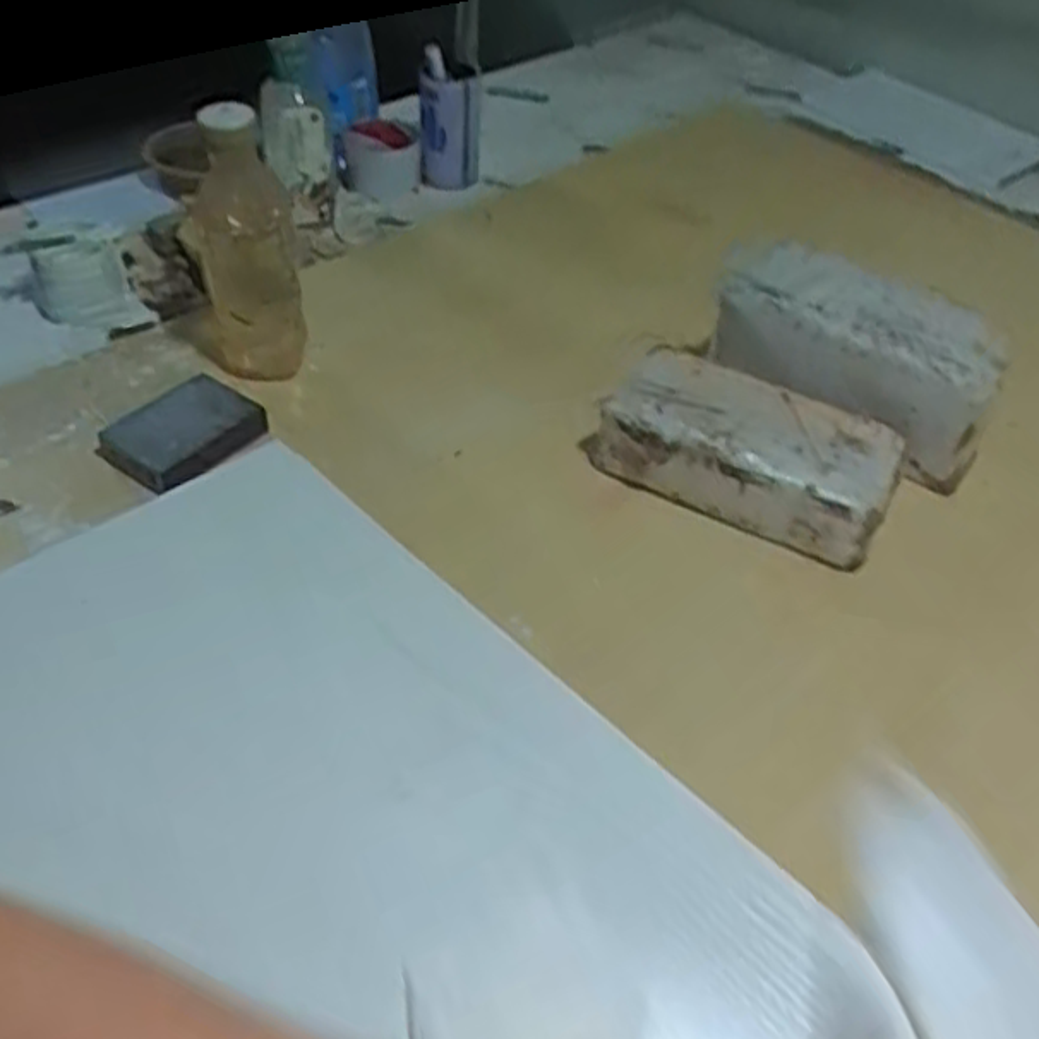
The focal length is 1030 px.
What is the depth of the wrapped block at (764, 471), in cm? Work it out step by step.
Endpoints: (603, 400), (886, 512)
Physical size ≈ 21.7 cm
Size in pixels = √((886 − 603)² + (512 − 400)²) = 304 px
Depth = focal length × physical size / size in pixels = 1030 × 21.7 / 304 = 73.5 cm
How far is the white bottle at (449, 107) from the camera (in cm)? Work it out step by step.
Endpoints: (436, 42), (436, 189)
Physical size ≈ 14.7 cm
Size in pixels = 189 − 42 = 147 px
Depth = focal length × physical size / size in pixels = 1030 × 14.7 / 147 = 103.0 cm
